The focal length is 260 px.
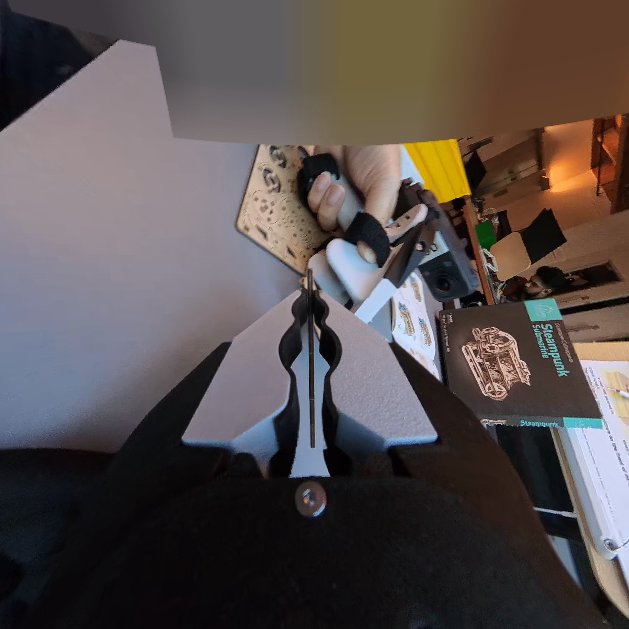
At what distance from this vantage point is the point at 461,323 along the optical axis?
1.545 ft

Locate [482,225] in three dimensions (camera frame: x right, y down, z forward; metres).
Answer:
(1.458, -0.769, 2.291)

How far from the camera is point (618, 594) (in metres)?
0.298

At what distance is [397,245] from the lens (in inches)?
8.43

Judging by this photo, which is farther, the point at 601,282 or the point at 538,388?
the point at 601,282

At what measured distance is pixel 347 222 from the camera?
0.223 m

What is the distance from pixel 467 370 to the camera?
426mm

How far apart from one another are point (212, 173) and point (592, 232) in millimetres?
5990

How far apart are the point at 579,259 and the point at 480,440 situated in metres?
5.726

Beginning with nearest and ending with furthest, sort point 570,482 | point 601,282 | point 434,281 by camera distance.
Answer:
point 434,281 → point 570,482 → point 601,282

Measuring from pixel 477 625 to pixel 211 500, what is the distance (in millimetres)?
45

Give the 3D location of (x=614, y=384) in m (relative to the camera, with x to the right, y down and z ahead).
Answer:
(0.444, 0.104, 0.391)

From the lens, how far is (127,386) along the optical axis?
0.114m

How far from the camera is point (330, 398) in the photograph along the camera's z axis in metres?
0.075

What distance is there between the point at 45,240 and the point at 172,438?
0.102 metres

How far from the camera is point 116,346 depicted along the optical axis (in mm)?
114

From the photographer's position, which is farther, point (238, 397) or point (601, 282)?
point (601, 282)

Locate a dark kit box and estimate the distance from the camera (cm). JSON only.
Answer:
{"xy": [510, 364], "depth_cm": 40.5}

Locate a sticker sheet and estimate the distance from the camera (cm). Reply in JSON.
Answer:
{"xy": [411, 326], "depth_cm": 38.0}
